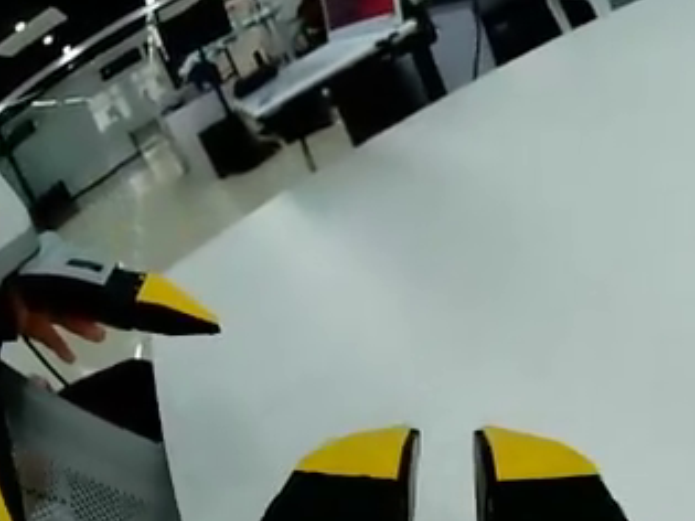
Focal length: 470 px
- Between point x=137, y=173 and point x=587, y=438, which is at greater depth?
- Point x=137, y=173.
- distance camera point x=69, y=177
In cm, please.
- 451.0 cm.
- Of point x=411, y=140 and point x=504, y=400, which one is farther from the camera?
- Point x=411, y=140.
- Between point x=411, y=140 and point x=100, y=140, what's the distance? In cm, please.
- 502.5 cm.
